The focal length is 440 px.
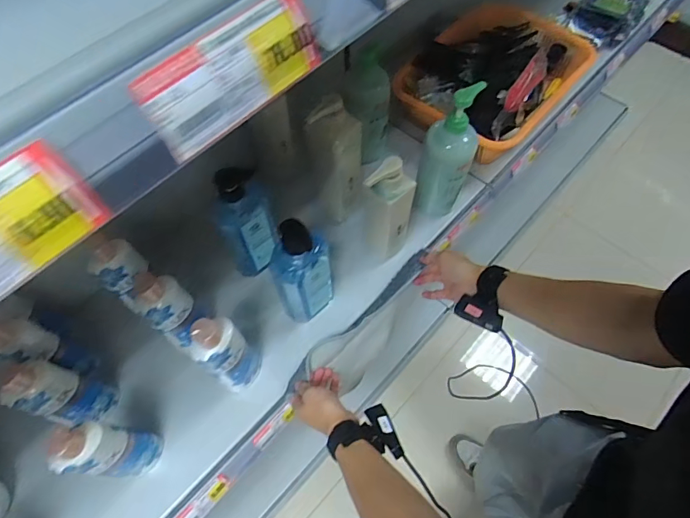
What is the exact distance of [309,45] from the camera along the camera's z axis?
0.724ft

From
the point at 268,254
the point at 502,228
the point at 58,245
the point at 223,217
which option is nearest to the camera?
the point at 58,245

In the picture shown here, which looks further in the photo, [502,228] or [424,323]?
[502,228]

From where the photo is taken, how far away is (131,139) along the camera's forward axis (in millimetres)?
182

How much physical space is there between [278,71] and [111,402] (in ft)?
2.11

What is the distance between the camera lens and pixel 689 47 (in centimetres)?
176.8

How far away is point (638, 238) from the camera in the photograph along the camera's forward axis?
233.5 centimetres

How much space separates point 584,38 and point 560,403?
1.00m

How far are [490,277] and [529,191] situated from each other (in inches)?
42.54

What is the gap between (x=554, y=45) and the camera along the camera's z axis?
2.930ft

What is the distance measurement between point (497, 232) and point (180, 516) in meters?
1.37

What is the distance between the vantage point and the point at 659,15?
1.09 m

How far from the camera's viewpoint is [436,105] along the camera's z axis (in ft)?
2.80

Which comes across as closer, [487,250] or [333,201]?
[333,201]

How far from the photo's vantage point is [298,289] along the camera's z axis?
65.1 centimetres

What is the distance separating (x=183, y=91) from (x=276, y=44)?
5.2 centimetres

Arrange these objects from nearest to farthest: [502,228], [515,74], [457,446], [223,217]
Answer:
[223,217], [515,74], [457,446], [502,228]

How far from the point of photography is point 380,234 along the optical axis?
82.8 centimetres

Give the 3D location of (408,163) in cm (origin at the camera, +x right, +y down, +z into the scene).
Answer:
(12.9, -19.5, 90.3)

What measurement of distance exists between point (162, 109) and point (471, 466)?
1.37 meters

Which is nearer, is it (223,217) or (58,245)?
(58,245)

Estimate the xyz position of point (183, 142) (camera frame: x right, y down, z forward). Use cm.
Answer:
(-7.2, -5.2, 19.7)

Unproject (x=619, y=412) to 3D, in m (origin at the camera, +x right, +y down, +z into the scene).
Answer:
(0.793, 0.443, 1.273)
